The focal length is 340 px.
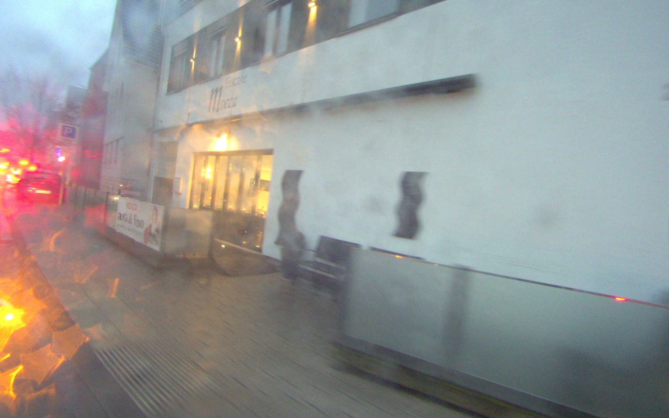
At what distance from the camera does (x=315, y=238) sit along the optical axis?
6785mm

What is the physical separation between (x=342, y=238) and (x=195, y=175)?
21.8 feet

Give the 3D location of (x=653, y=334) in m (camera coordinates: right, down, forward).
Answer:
(3.11, 1.10, 3.37)

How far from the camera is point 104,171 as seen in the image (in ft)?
71.7

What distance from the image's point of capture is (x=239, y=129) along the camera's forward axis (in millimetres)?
8881

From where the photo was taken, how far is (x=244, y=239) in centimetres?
880

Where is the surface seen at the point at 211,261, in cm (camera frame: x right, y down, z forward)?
(-243, 82, 672)

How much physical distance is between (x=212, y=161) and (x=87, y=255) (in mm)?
5936

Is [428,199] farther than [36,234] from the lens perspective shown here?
No

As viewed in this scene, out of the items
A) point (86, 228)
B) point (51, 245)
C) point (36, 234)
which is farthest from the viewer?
point (86, 228)

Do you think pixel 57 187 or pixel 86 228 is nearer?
pixel 86 228

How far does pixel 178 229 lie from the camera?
20.8ft

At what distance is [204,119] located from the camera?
1036 cm

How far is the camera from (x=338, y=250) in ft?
20.5

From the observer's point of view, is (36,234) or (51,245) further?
(36,234)

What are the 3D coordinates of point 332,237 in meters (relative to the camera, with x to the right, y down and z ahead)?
(-0.07, 0.35, 6.42)

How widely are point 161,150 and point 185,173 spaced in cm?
277

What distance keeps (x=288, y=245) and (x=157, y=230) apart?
2422 millimetres

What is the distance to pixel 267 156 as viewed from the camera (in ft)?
26.2

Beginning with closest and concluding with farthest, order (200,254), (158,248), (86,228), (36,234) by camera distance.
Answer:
(158,248) → (200,254) → (36,234) → (86,228)

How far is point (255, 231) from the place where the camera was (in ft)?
25.6

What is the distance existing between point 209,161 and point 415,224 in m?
7.46

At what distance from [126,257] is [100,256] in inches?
19.0
